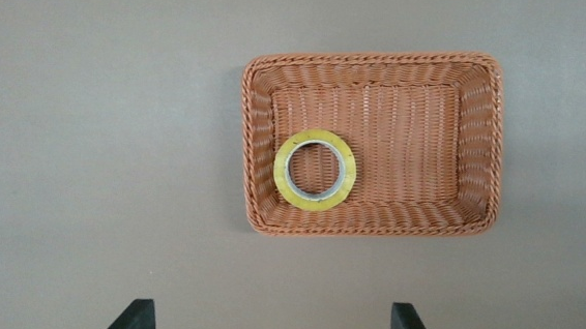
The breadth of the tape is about 114 millimetres.
